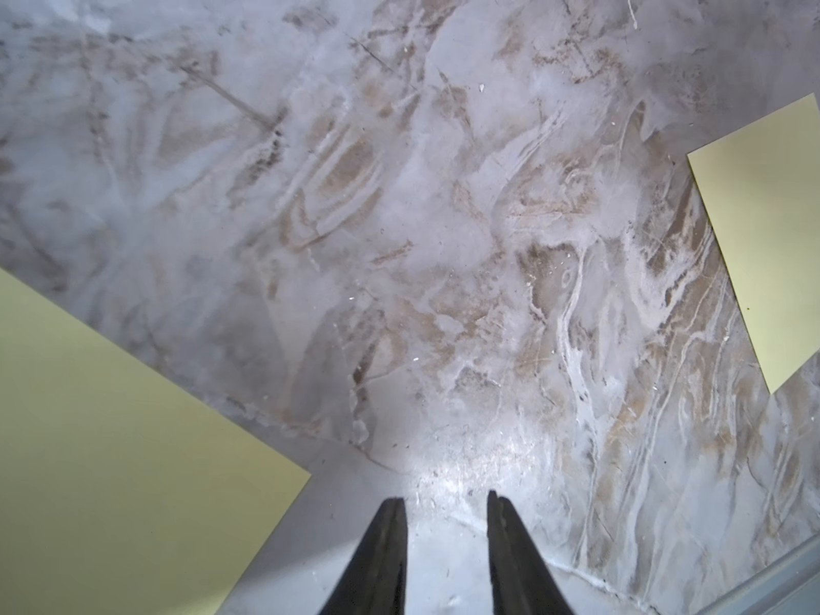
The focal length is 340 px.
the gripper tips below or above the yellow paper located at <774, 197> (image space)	below
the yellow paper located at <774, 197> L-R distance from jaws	right: 210 millimetres
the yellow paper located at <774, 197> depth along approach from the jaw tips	168 millimetres
